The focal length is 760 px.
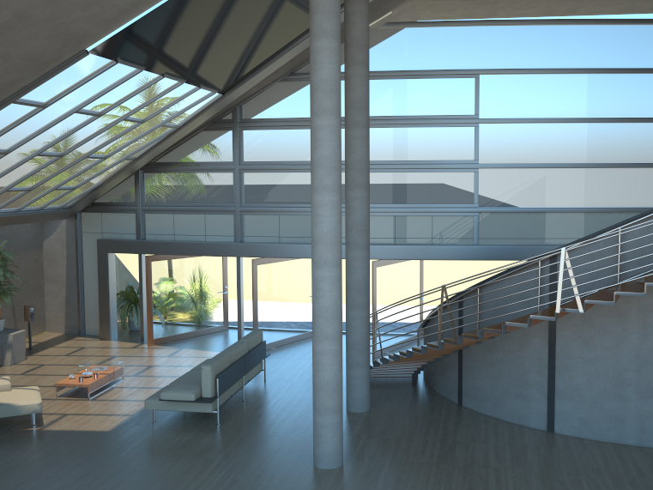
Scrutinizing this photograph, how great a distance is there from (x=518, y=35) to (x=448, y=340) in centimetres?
728

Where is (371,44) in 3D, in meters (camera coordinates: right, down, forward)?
(0.92, -4.04, 15.26)

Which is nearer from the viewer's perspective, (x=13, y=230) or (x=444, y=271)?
(x=13, y=230)

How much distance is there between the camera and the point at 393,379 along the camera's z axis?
13.7 meters

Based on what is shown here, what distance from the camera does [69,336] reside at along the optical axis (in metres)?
17.8

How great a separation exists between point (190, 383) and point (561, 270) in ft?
20.4

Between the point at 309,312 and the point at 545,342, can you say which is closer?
the point at 545,342

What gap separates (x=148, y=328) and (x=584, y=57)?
10669 mm

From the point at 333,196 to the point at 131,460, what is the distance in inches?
170

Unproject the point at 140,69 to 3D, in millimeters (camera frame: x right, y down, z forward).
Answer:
(-2677, -2535, 11083)

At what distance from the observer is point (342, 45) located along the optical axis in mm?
15379

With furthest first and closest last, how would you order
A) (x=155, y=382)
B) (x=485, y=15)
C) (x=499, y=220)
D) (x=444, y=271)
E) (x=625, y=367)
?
(x=444, y=271)
(x=485, y=15)
(x=499, y=220)
(x=155, y=382)
(x=625, y=367)

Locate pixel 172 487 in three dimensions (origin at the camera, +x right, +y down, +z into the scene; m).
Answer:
(-1.81, 2.86, 9.09)

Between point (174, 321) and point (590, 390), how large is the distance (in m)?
9.81

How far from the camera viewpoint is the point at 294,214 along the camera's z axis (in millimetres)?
15918

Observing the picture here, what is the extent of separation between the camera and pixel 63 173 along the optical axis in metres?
14.4

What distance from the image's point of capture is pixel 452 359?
12.3 metres

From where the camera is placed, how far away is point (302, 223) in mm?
15900

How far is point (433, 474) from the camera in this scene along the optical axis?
9.30m

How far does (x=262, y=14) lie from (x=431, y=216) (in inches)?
226

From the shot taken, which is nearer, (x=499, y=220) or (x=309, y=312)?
(x=499, y=220)

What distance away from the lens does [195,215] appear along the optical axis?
1661cm

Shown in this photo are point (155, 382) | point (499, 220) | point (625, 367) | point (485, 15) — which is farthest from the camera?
point (485, 15)
